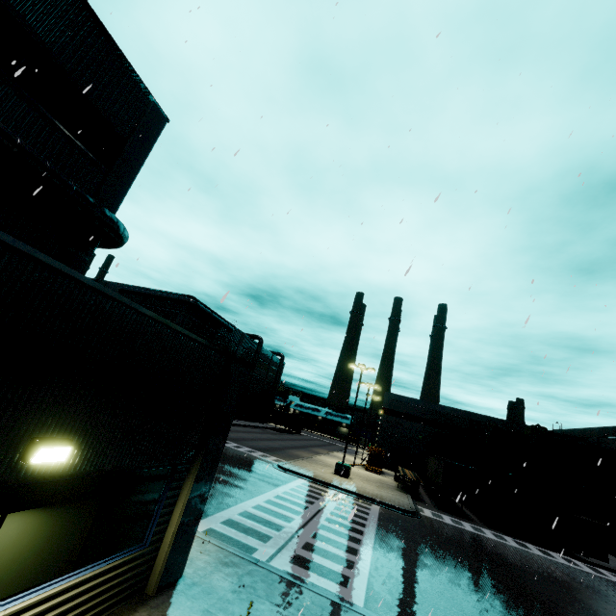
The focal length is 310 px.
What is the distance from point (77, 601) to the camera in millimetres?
4789

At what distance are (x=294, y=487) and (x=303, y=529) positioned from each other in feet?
23.5

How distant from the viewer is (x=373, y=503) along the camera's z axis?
2120cm

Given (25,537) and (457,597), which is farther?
(457,597)

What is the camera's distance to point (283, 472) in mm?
23344

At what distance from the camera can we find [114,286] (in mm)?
46250

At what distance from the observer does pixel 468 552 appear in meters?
16.2

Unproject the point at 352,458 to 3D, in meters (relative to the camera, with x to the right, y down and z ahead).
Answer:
(6.82, 22.96, 46.94)

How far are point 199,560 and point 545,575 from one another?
18.9m

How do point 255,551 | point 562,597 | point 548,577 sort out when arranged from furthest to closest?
1. point 548,577
2. point 562,597
3. point 255,551

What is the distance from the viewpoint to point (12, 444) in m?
3.63

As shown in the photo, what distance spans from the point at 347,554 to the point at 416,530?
838 cm

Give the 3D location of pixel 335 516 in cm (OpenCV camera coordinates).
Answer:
(142, 1079, 1595)

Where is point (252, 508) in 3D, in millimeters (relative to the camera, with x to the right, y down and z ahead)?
(-2445, 8867, 13609)

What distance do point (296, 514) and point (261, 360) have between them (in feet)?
170

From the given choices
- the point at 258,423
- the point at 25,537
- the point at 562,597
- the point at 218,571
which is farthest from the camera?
the point at 258,423

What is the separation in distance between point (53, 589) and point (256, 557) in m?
6.52

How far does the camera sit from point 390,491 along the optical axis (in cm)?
2694

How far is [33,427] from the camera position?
3820 millimetres

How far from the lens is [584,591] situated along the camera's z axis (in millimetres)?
15273

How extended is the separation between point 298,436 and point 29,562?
215 feet

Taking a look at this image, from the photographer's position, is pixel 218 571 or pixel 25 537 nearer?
pixel 25 537

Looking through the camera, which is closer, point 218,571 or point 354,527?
point 218,571
